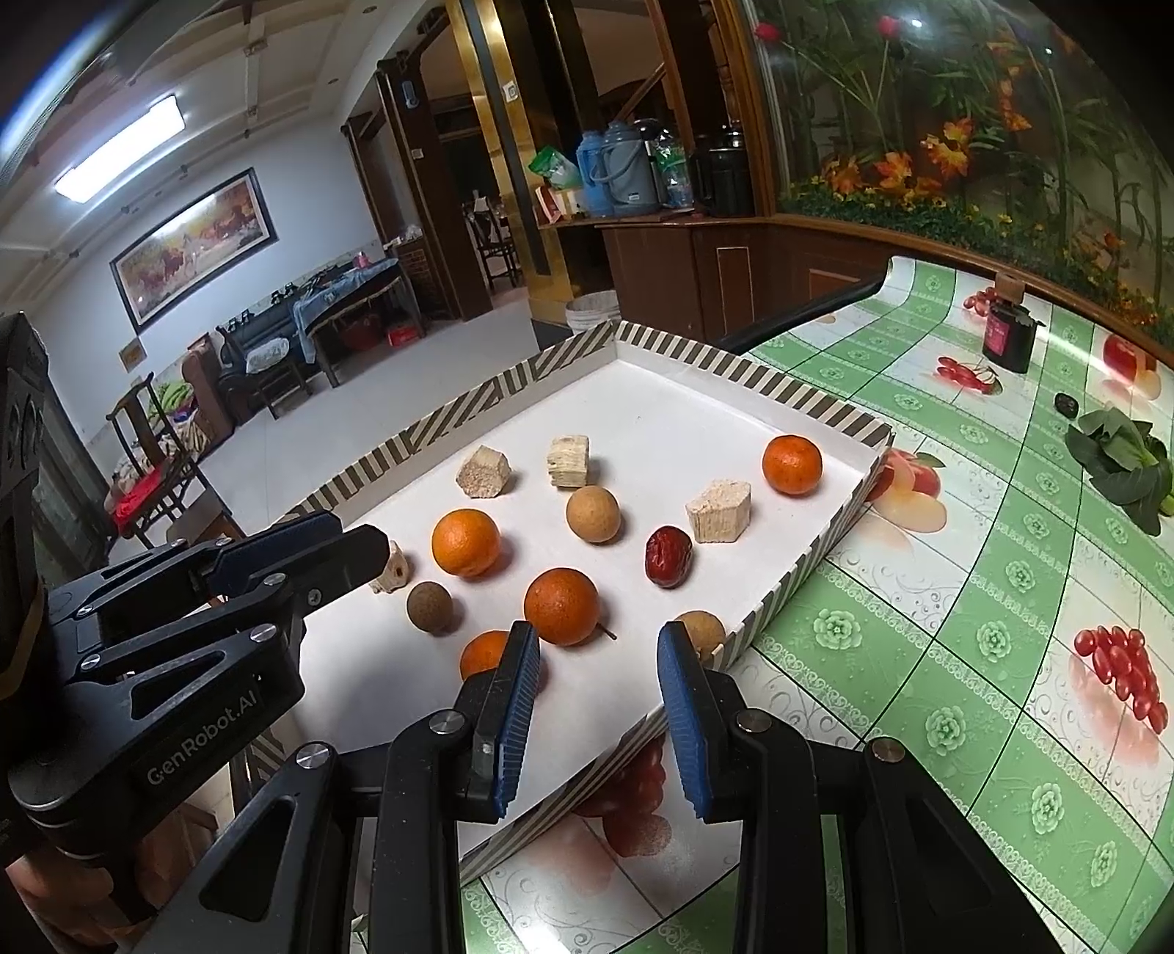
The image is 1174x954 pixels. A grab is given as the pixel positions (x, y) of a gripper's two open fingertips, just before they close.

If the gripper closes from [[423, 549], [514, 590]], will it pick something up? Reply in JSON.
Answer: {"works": true}

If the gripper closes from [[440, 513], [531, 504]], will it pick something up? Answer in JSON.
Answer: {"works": false, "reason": "misses"}

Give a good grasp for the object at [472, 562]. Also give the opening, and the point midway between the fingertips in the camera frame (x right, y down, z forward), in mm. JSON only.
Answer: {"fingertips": [[426, 556], [531, 547]], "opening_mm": 59, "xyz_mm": [-58, 15, 223]}

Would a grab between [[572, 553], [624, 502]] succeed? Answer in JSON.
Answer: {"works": true}

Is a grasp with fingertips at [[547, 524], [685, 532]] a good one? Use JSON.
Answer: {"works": false, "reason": "blocked"}

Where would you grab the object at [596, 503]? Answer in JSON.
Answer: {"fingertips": [[548, 536], [641, 514]]}

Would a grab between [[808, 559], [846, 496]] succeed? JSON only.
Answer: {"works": false, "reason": "misses"}

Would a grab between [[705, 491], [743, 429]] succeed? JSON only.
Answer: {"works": false, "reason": "misses"}

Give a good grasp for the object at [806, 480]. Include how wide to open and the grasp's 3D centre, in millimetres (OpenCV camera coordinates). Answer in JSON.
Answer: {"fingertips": [[741, 469], [838, 488]], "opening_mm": 54, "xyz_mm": [106, -23, 223]}

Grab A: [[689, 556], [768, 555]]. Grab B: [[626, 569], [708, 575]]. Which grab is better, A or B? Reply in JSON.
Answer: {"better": "B", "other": "finger_hits_object"}

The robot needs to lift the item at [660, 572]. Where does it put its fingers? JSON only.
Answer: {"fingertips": [[622, 567], [716, 561]]}

